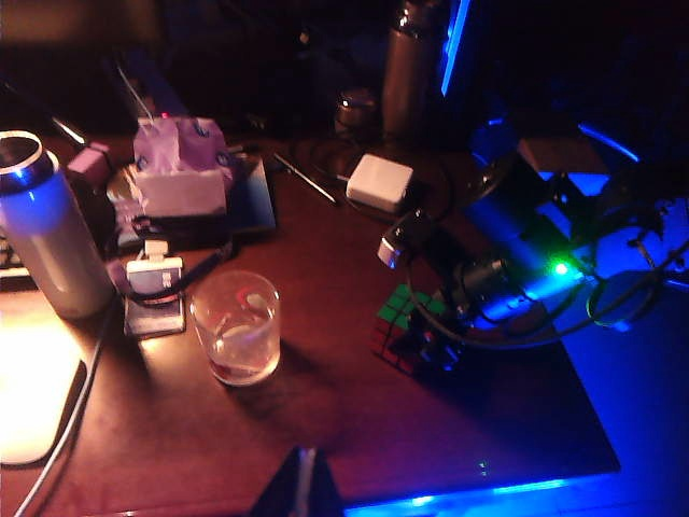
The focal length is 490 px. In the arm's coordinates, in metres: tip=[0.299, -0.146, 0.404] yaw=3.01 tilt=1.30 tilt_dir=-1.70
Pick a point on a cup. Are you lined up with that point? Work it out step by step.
Cup: pixel (235, 339)
Where the gripper would land, going straight down: below the picture
Offset right in the picture ≈ -0.098 m
Offset up in the picture ≈ 0.222 m
Picture right, in the arm's axes = (cos(yaw), sin(yaw)) = (cos(3.01), sin(3.01)) = (-0.991, 0.131)
Picture up, in the arm's axes = (-sin(yaw), cos(yaw)) = (-0.131, -0.991)
Move = offset right * picture right + offset up * picture up = -0.098 * (-0.991, 0.131) + 0.222 * (-0.131, -0.991) = (0.068, -0.233) m
Target = tip + move = (0.299, -0.146) + (0.068, -0.233) = (0.367, -0.379) m
Length of the move = sqrt(0.068^2 + (-0.233)^2) = 0.243 m
Lined up (within 0.02 m)? 0.243 >= 0.02, so no
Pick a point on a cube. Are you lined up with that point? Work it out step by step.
Cube: pixel (397, 329)
Where the gripper would land, going straight down: below the picture
Offset right in the picture ≈ 0.053 m
Offset up in the picture ≈ 0.255 m
Picture right, in the arm's axes = (cos(yaw), sin(yaw)) = (cos(3.01), sin(3.01)) = (-0.991, 0.131)
Picture up, in the arm's axes = (-sin(yaw), cos(yaw)) = (-0.131, -0.991)
Move = offset right * picture right + offset up * picture up = 0.053 * (-0.991, 0.131) + 0.255 * (-0.131, -0.991) = (-0.086, -0.246) m
Target = tip + move = (0.299, -0.146) + (-0.086, -0.246) = (0.213, -0.392) m
Length of the move = sqrt((-0.086)^2 + (-0.246)^2) = 0.261 m
Lined up (within 0.02 m)? 0.261 >= 0.02, so no
